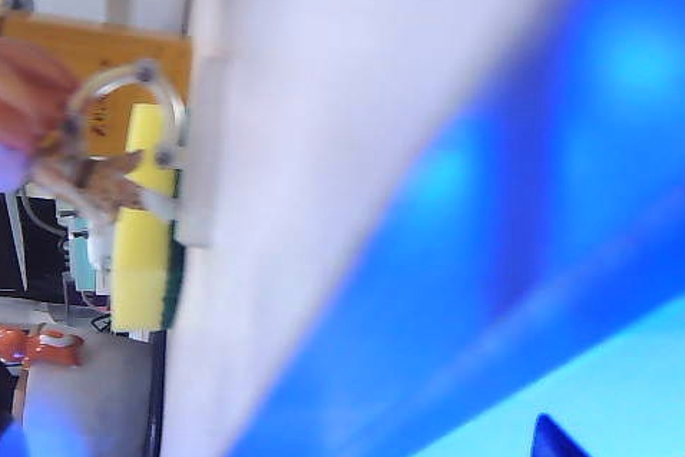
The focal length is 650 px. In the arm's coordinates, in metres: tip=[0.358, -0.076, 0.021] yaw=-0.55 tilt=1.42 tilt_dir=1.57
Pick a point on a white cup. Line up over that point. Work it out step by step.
White cup: at (88, 410)
Where the gripper would land: (275, 424)
Offset right in the picture ≈ -0.362 m
Offset up in the picture ≈ 0.033 m
Picture right, in the arm's axes = (cos(yaw), sin(yaw)) = (cos(-0.55), sin(-0.55)) = (0.853, -0.523)
Picture up, in the arm's axes = (-sin(yaw), cos(yaw)) = (0.523, 0.853)
Move = offset right · picture right + offset up · picture up = -0.362 · (0.853, -0.523) + 0.033 · (0.523, 0.853) = (-0.292, 0.217) m
Target = tip + move = (0.358, -0.076) + (-0.292, 0.217) = (0.066, 0.141) m
Distance to move = √((-0.292)² + 0.217²) = 0.364 m
Lined up to begin with (within 0.02 m)? 0.364 ≥ 0.02, so no
